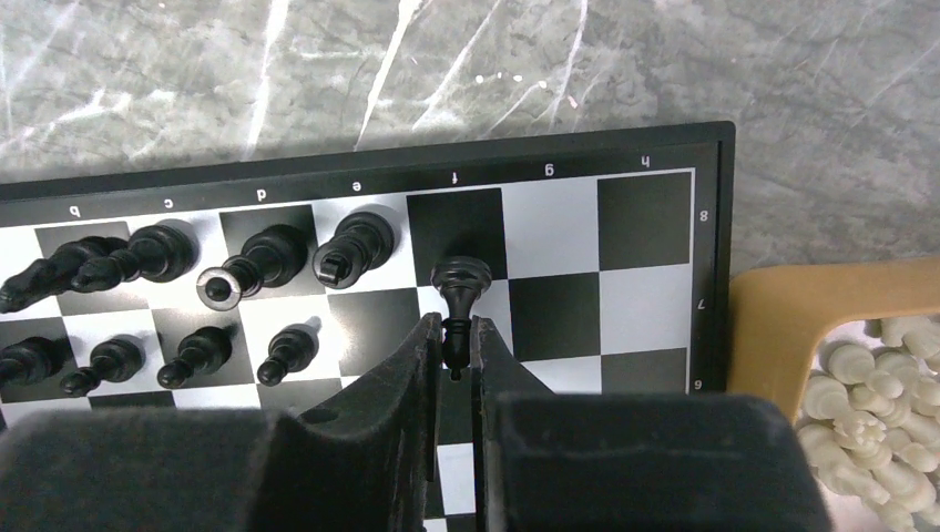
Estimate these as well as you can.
1. Would you say the tan tray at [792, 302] is less than 0.2m from the gripper's fingertips?
yes
2. In 3D, how far are the fingertips from the board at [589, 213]?
0.057m
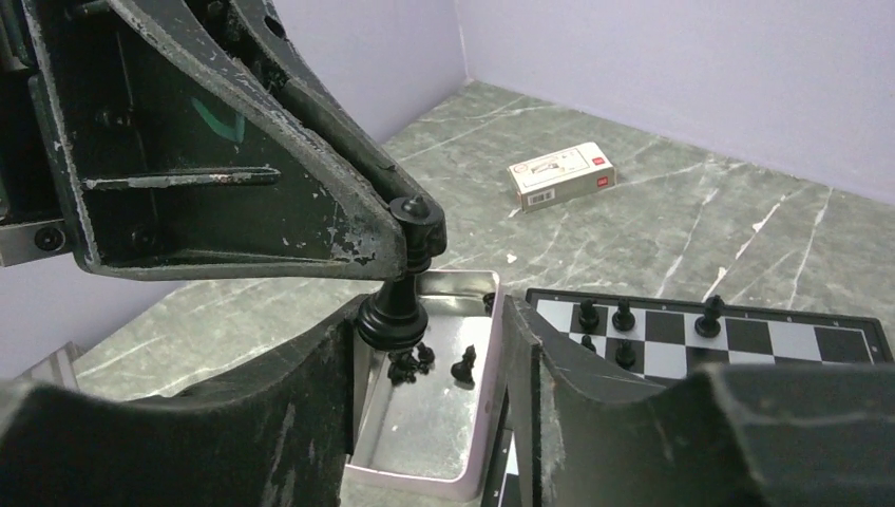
3. Would you say the white box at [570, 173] is less than 0.2m from the gripper's fingertips?
no
4. In 3D, how far are the fingertips from the black pawn at [706, 326]?
0.316m
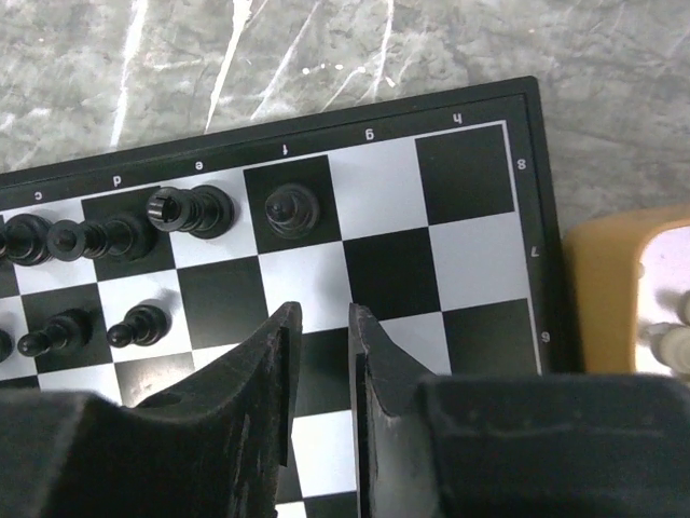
5. Would you say the board at [430, 247] is less than 0.03m from the gripper's fingertips?
no
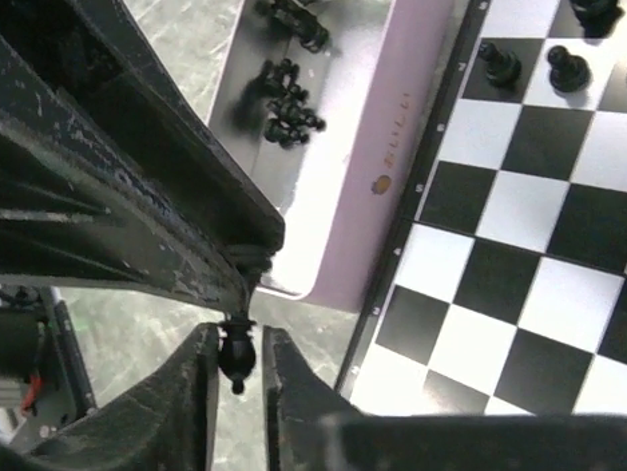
6. Would you say the board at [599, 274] is less than 0.1m from the gripper's fingertips?
no
